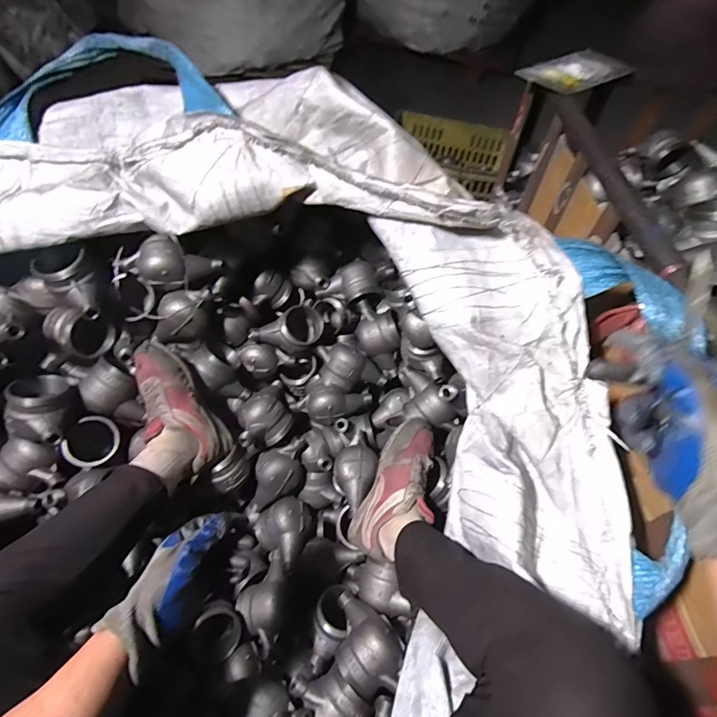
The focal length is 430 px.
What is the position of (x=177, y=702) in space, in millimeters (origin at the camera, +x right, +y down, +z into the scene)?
(-261, 498, 615)

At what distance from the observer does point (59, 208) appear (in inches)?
24.75

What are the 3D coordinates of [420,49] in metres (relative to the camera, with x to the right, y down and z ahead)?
(0.321, -1.597, 2.198)

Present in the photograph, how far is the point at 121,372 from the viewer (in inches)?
27.87

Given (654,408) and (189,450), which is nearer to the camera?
(654,408)

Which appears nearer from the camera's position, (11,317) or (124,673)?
(124,673)

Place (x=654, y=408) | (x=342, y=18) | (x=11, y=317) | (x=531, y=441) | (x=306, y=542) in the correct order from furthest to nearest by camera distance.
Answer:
(x=342, y=18)
(x=306, y=542)
(x=11, y=317)
(x=531, y=441)
(x=654, y=408)

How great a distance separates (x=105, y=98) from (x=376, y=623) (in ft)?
2.919

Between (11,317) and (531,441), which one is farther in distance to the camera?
(11,317)

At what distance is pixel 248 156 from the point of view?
0.595 meters

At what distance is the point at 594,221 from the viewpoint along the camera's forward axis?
67.2 cm

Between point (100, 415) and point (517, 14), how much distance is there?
2.724 metres

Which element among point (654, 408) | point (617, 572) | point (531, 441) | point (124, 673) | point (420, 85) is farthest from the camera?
point (420, 85)

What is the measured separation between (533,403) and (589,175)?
0.411 meters

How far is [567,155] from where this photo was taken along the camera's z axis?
29.01 inches

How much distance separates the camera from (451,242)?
1.917 ft

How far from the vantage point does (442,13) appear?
2.097 m

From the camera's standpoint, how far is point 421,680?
0.497 m

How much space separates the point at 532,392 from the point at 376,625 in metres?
0.401

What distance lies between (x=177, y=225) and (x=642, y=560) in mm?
729

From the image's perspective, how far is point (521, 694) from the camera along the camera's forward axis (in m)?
0.361

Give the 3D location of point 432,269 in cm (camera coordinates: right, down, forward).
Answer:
(10.1, -12.1, 58.0)

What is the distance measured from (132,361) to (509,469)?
613mm
